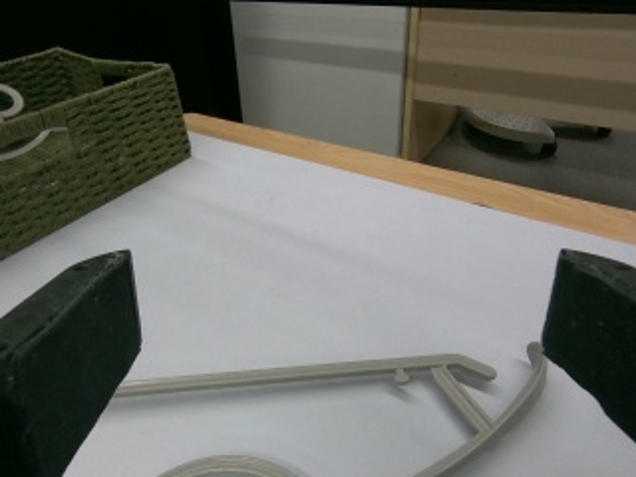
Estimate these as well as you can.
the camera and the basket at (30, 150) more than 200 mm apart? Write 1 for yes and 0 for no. 1
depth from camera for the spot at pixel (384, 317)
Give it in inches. About 13.1 in from the camera.
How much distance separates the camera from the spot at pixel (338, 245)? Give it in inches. Roughly 16.1 in.
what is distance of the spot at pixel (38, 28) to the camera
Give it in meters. The camera is 1.081 m from the spot at pixel (38, 28).
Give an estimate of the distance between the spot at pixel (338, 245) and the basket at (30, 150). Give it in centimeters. About 31.4 cm.
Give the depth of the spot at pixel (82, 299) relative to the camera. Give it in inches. Close to 2.7 in.
